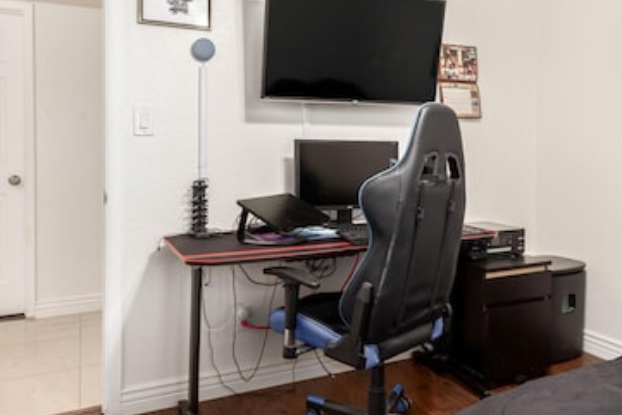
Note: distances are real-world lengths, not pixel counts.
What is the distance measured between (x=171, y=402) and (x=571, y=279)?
82.4 inches

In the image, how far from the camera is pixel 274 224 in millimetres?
2092

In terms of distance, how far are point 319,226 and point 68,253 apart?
90.7 inches

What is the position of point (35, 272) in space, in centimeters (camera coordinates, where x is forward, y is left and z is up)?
(373, 183, -42)

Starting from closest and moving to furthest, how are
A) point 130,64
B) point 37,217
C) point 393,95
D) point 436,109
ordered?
1. point 436,109
2. point 130,64
3. point 393,95
4. point 37,217

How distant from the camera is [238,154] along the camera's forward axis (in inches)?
98.8

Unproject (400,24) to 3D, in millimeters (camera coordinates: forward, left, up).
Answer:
(2592, -451, 921)

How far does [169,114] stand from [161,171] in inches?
9.9

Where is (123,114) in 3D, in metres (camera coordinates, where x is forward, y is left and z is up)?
(2.28, 0.79, 0.40)

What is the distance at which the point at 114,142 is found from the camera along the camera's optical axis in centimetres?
229

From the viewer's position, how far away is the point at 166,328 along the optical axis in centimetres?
248

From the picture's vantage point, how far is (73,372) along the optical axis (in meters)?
2.86

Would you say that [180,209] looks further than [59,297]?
No

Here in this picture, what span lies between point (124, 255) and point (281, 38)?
117 cm

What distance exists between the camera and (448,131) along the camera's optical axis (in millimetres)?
1778

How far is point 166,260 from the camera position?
2433 mm

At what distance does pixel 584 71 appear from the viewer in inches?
112

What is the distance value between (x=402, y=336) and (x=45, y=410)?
1.64 metres

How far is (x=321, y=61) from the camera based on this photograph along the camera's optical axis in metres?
2.46

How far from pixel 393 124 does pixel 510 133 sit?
808 mm

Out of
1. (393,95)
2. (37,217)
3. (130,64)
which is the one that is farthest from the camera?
(37,217)

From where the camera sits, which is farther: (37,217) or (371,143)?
(37,217)
